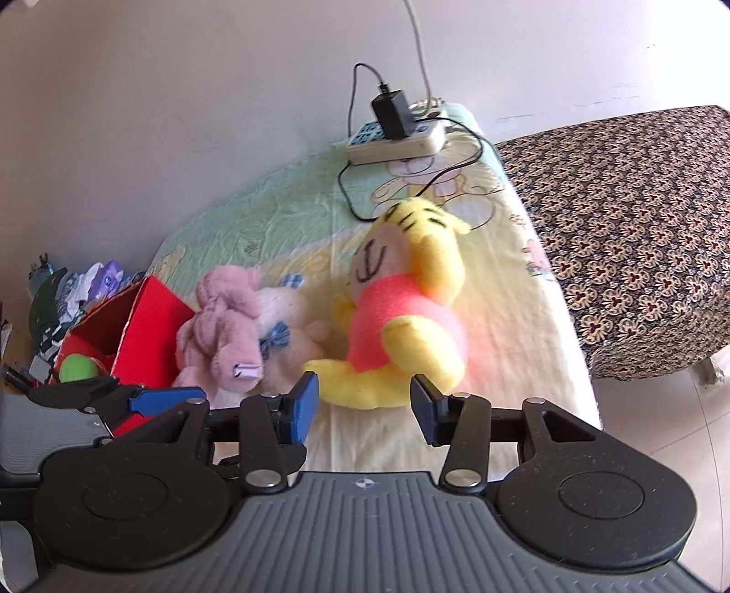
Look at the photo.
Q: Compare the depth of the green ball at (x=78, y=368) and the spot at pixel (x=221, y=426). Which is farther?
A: green ball at (x=78, y=368)
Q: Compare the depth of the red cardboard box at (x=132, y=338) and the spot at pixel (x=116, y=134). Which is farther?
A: spot at pixel (x=116, y=134)
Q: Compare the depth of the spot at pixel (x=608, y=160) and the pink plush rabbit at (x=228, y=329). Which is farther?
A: spot at pixel (x=608, y=160)
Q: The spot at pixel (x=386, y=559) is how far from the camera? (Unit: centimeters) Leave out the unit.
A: 3.8
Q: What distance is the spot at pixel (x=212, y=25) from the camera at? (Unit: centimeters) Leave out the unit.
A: 41.8
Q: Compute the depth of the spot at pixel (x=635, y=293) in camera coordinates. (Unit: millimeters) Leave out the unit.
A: 339
